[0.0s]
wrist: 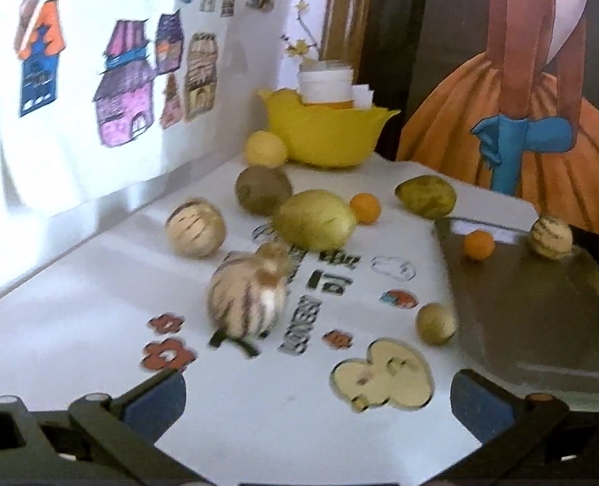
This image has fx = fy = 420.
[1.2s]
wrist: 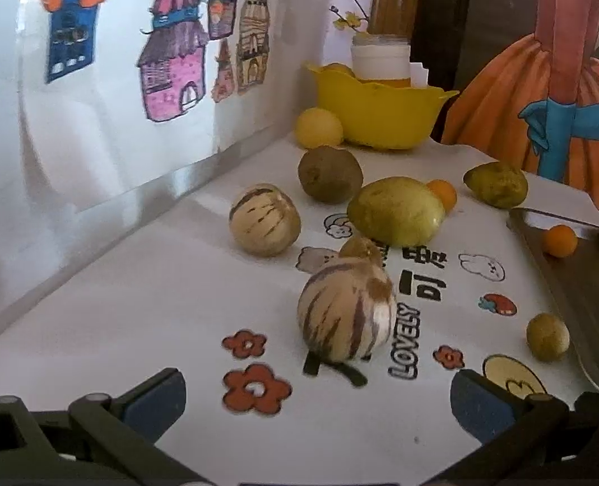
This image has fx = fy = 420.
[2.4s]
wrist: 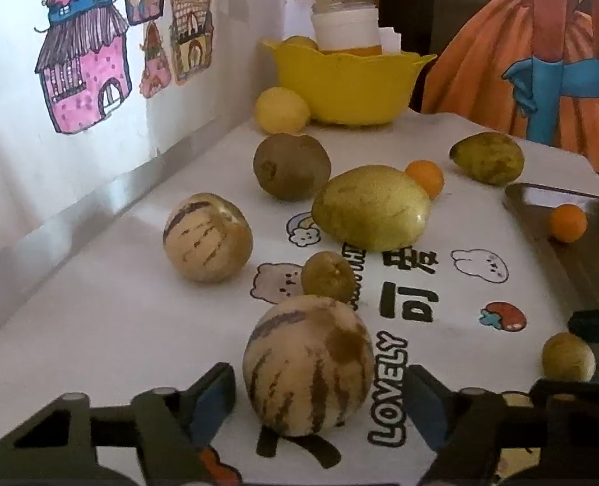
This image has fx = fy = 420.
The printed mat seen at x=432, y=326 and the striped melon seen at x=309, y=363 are 0.100 m apart.
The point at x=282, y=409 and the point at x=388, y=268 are 0.138 m apart.
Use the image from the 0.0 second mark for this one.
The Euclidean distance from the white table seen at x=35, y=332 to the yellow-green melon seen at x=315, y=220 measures 0.228 m.
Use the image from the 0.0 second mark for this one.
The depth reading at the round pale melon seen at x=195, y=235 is 0.308 m.
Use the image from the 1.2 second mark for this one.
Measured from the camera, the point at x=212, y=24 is 0.298 m away.
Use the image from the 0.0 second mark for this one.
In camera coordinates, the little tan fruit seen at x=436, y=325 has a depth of 0.256 m.
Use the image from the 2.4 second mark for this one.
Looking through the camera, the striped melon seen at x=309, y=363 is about 0.129 m away.
